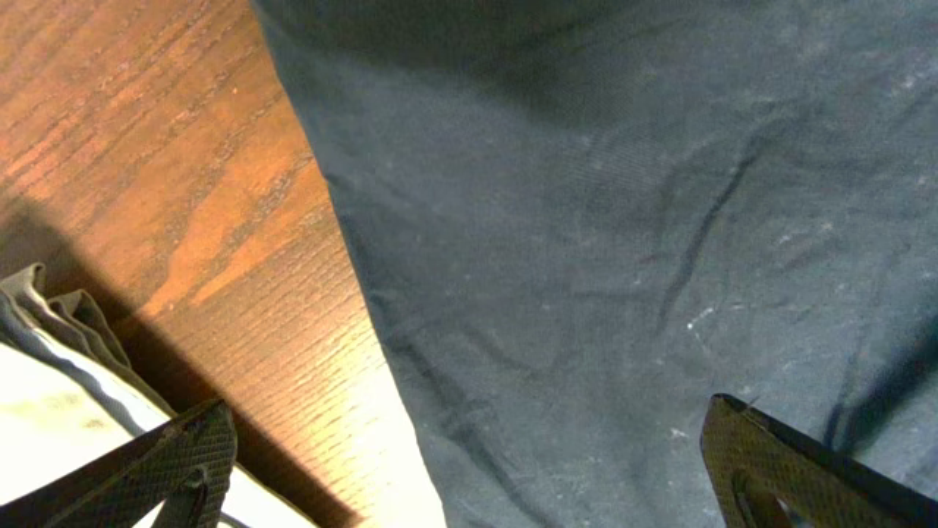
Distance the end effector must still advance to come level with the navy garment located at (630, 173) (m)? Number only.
0.096

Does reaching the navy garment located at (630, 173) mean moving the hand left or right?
right

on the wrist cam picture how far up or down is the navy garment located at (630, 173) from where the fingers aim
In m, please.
0.029 up

